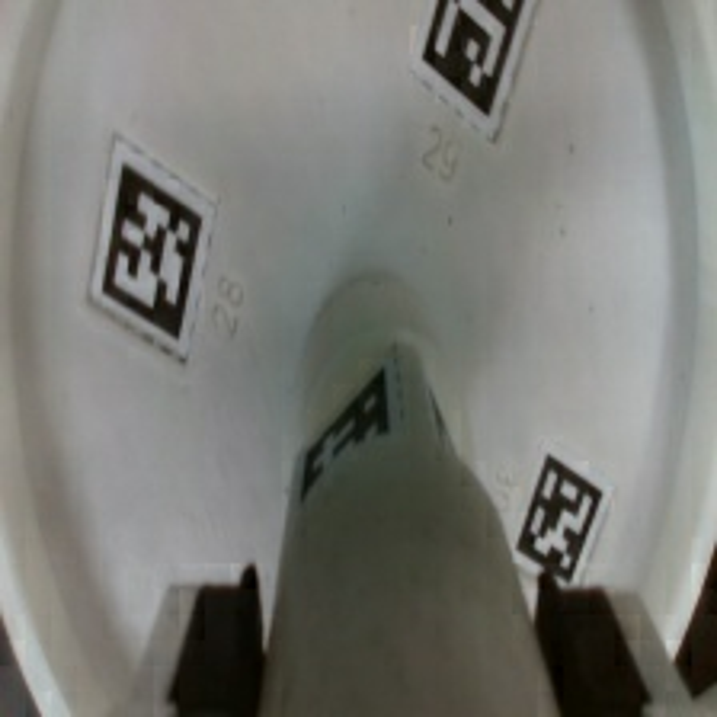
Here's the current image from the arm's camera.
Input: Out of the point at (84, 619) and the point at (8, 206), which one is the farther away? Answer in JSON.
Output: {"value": "point at (84, 619)"}
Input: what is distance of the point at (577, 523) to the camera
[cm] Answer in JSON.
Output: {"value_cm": 15.4}
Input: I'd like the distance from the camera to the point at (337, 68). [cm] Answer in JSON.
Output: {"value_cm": 12.3}
